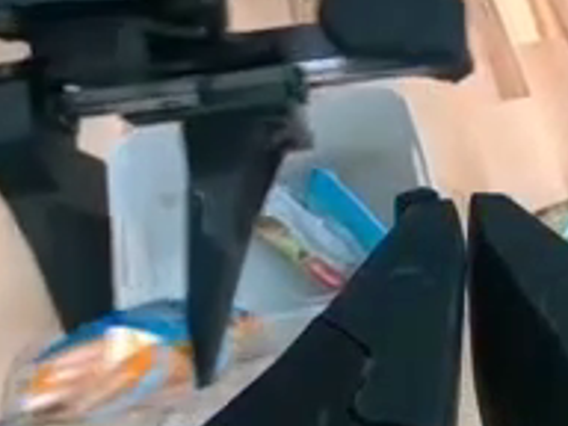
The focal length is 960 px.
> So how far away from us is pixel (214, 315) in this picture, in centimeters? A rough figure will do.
26
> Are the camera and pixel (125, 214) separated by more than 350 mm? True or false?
True.
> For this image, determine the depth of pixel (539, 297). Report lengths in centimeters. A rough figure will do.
8
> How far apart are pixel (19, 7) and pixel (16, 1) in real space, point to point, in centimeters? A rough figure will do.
1
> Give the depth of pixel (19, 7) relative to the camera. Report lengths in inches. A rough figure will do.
9
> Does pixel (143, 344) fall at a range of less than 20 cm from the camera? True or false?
False.
